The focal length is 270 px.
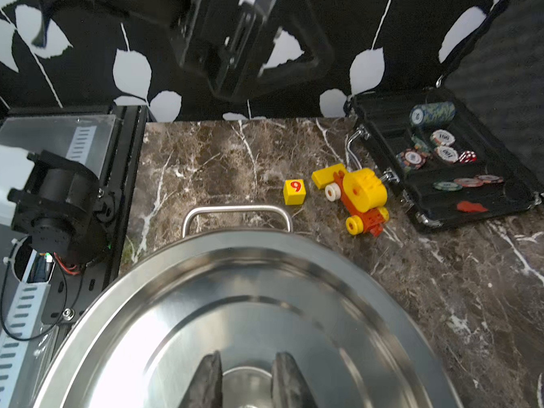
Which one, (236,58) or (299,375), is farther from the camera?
(236,58)

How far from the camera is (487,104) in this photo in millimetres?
548

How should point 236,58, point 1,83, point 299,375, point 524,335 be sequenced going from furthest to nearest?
point 1,83
point 524,335
point 236,58
point 299,375

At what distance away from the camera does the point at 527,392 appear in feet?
1.153

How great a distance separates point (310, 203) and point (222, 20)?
0.344 metres

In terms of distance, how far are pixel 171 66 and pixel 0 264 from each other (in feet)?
1.339

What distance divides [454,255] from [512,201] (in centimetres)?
13.7

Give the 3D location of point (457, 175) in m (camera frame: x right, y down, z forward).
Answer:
(0.314, -0.045, 0.504)

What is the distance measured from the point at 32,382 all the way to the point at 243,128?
47.6 centimetres

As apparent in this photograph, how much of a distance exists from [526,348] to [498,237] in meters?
0.154

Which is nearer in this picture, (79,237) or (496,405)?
(79,237)

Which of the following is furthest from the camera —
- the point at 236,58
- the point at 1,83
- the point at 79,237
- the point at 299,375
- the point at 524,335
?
the point at 1,83

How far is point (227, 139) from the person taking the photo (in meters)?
0.522

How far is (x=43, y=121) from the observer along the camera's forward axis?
49.7 cm

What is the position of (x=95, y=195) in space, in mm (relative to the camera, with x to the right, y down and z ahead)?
(-213, -9, 304)

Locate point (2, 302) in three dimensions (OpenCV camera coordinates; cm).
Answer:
(-35.3, 12.0, 31.7)

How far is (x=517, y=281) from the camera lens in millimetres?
431

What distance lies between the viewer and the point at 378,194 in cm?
40.7

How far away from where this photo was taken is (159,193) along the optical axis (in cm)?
43.8

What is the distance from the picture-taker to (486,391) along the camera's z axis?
346 mm

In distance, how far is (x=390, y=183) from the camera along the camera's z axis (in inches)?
18.73

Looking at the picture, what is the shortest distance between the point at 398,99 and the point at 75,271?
652 mm

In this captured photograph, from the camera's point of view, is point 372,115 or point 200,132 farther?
point 372,115
